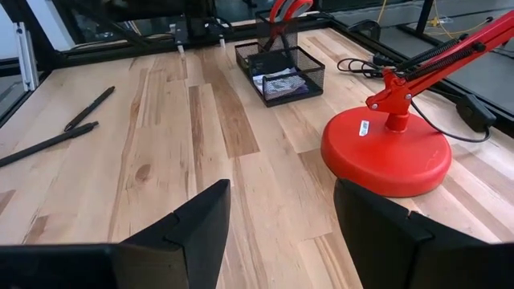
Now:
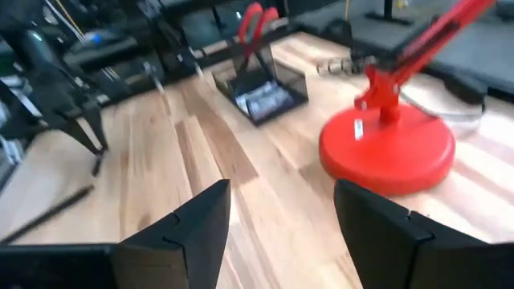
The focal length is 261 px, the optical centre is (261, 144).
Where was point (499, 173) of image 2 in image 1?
[483, 196]
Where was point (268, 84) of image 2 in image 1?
[287, 69]
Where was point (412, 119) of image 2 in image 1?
[417, 129]
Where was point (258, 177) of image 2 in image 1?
[259, 151]
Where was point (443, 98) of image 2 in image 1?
[451, 119]
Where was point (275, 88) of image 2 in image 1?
[293, 74]
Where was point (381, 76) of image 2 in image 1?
[396, 82]
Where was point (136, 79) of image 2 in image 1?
[159, 38]
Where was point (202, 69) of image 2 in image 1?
[226, 42]
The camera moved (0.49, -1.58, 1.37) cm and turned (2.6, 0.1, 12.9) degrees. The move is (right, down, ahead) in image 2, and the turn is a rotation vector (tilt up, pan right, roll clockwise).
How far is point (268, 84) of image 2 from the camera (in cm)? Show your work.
In image 1: (287, 69)
Lens distortion: small
Corrected for the turn = (287, 69) rotated by (-2.6, -0.1, -12.9) degrees = (270, 78)
Parallax in y = 78 − 84 = -6 px, too small to triangulate
Estimated depth ≈ 50.5 cm
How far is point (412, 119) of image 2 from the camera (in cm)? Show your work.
In image 1: (417, 129)
Lens distortion: small
Corrected for the turn = (417, 129) rotated by (-2.6, -0.1, -12.9) degrees = (410, 107)
Parallax in y = 107 − 119 = -12 px
Pixels from centre = 107 − 144 = -37 px
Depth = (focal length × move down − pixels from centre × move ahead) / parallax = (261 × (-1.58) − (-37) × 1.37) / (-12) = (-412.38 − (-50.69)) / (-12) = -361.69 / (-12) = 30.1 cm
